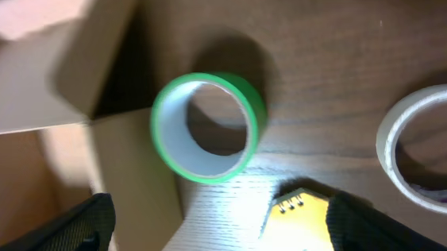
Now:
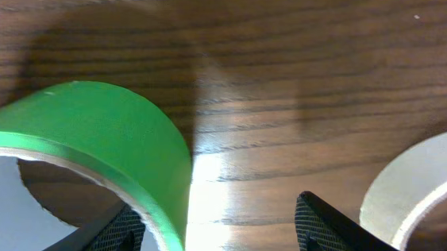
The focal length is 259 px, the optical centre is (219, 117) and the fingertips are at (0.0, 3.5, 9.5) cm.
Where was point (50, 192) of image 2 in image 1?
[197, 130]
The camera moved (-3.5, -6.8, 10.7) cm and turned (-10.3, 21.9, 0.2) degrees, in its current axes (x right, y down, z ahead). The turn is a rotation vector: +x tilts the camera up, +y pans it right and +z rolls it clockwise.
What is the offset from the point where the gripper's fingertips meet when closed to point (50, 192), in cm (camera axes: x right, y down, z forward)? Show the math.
Match in image 1: (197, 130)
Lens distortion: small
Without the rotation = (197, 130) rotated by (10.3, -21.9, -0.2) degrees = (87, 82)
Parallax in y = 82 − 192 = -110 px
Pixels from centre = 82 − 117 = -35 px
Depth = (focal length × move down − pixels from centre × move ahead) / parallax = (259 × (-6.8) − (-35) × 10.7) / (-110) = (-1761.2 − (-374.5)) / (-110) = -1386.7 / (-110) = 12.6 cm
Right of the camera = (x − centre x) × depth / focal length = (50 − 219) × 12.6 / 259 = -8.2 cm
Down from the camera = (y − centre y) × depth / focal length = (192 − 117) × 12.6 / 259 = 3.6 cm
Offset = (right, down, depth) − fingertips = (-8.2, 3.6, 12.6) − (0.0, 3.5, 9.5) = (-8.2, 0.1, 3.1) cm
Would the fingertips close on that exact spot? no
